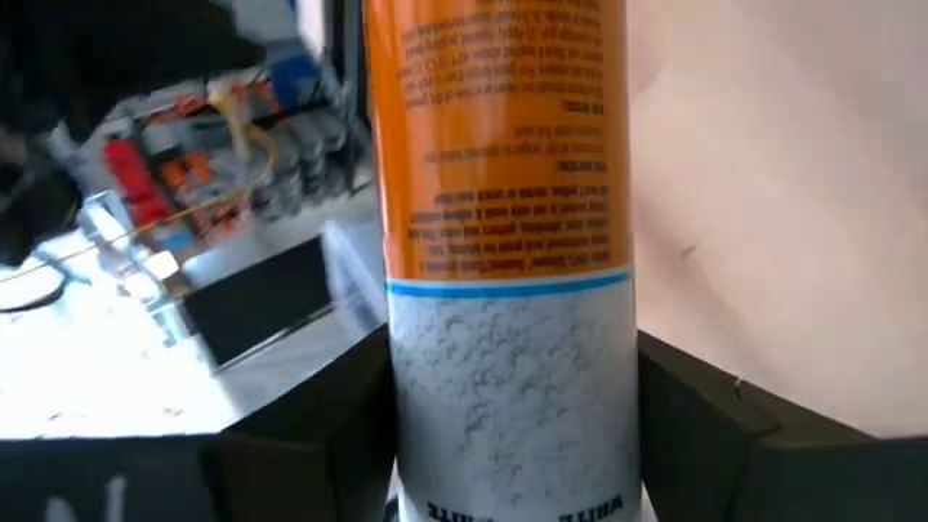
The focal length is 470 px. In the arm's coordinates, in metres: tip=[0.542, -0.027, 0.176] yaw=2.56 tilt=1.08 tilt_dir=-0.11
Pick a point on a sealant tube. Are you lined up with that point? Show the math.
Sealant tube: pixel (498, 71)
Going straight down, the gripper lands at: (886, 151)
Error right in the image ≈ -0.007 m
Error up in the image ≈ 0.061 m
Image right, in the arm's axes = (cos(yaw), sin(yaw)) = (cos(2.56), sin(2.56)) = (-0.836, 0.549)
Image up, in the arm's axes = (-sin(yaw), cos(yaw)) = (-0.549, -0.836)
Move = error right × image right + error up × image up = -0.007 × (-0.836, 0.549) + 0.061 × (-0.549, -0.836) = (-0.028, -0.055) m
Target = tip + move = (0.542, -0.027) + (-0.028, -0.055) = (0.514, -0.082) m
Distance to move = √((-0.028)² + (-0.055)²) = 0.062 m
Lined up (within 0.02 m)? 0.062 ≥ 0.02, so no
